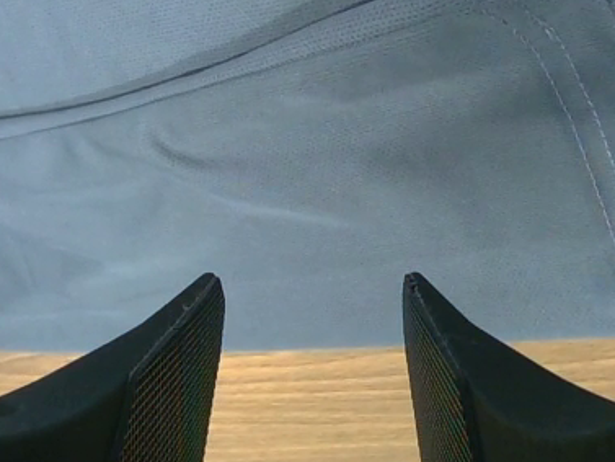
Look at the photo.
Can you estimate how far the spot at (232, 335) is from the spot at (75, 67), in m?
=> Straight line: 0.125 m.
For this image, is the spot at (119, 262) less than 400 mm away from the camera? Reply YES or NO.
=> YES
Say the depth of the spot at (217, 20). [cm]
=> Somewhere near 19.2 cm.
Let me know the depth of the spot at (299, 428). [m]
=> Roughly 0.305 m from the viewpoint.
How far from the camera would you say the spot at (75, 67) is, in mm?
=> The spot at (75, 67) sits about 222 mm away.
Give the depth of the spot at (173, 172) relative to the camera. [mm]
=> 234 mm.
